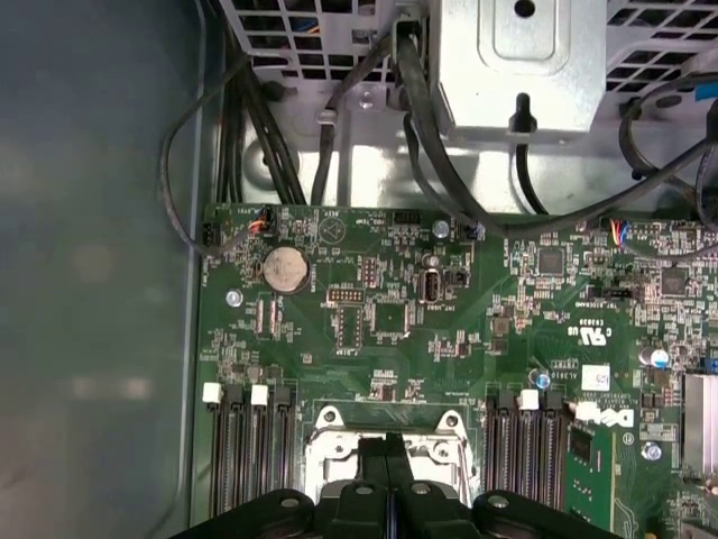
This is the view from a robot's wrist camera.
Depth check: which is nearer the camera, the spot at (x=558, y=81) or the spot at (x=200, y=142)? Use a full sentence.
Depth-wise, of the spot at (x=558, y=81) and the spot at (x=200, y=142), the nearer is the spot at (x=558, y=81).
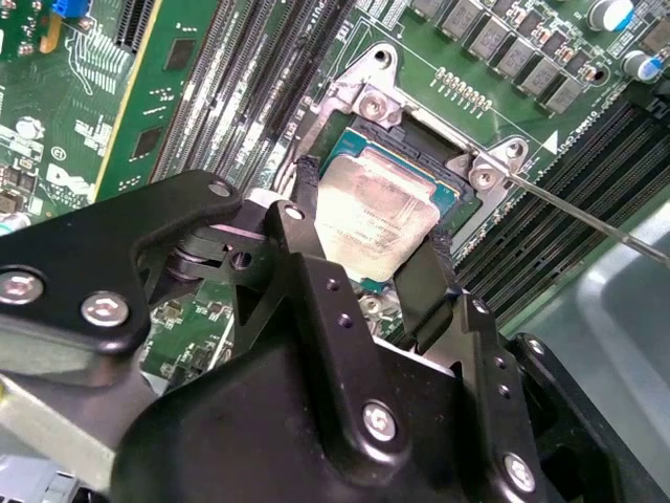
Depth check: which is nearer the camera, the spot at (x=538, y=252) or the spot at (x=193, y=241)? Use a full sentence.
Depth-wise, of the spot at (x=538, y=252) and the spot at (x=193, y=241), the nearer is the spot at (x=193, y=241).
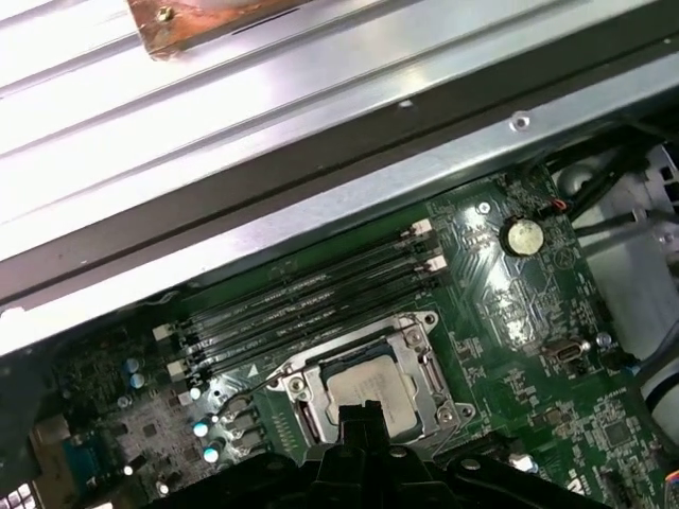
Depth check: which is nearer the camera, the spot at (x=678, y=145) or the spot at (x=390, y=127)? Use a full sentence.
Depth-wise, of the spot at (x=678, y=145) and the spot at (x=390, y=127), the nearer is the spot at (x=390, y=127).
